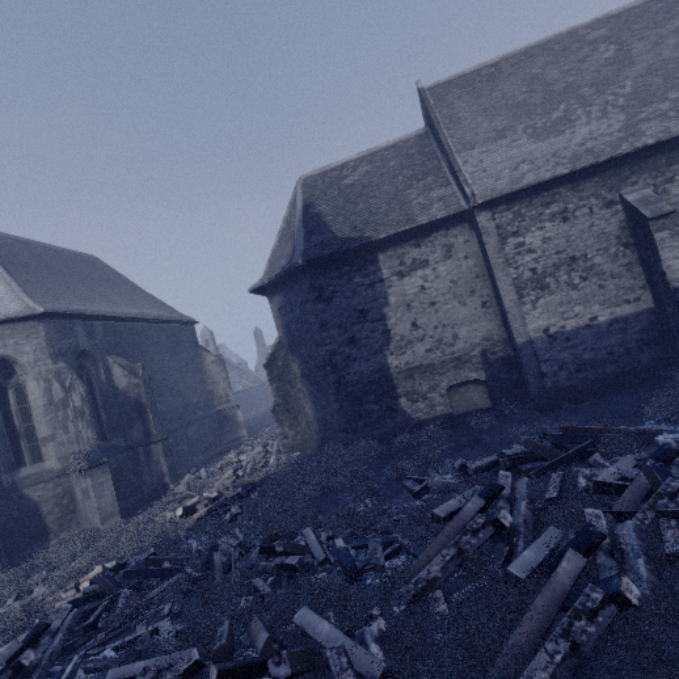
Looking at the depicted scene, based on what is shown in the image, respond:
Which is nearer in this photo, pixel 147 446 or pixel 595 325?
pixel 595 325

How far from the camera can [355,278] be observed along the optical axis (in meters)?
15.1

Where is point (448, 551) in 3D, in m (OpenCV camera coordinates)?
(1.50, 2.91, 5.89)

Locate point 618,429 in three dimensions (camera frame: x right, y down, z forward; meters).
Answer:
(5.85, 1.88, 9.05)

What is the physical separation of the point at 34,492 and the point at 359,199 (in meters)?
14.9

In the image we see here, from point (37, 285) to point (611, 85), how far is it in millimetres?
21725

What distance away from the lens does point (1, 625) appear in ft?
26.3

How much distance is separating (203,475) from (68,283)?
9.84m

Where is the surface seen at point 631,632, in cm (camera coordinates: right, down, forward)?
(252, 254, 377)

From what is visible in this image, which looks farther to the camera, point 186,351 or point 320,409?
point 186,351

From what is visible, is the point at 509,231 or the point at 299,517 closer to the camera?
the point at 299,517

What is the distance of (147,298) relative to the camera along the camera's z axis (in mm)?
22118

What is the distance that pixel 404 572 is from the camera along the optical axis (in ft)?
19.2

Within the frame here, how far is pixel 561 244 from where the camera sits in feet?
43.6

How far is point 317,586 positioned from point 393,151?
1641 cm

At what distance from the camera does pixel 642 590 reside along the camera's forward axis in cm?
436

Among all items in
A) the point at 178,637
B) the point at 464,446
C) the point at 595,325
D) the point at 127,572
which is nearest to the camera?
the point at 178,637

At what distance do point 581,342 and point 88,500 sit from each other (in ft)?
53.0

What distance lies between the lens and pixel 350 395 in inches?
598

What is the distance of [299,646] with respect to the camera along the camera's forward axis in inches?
200

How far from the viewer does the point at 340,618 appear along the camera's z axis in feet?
18.0

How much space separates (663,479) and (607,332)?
8475 mm

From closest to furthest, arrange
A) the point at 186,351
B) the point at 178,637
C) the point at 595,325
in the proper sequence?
the point at 178,637
the point at 595,325
the point at 186,351
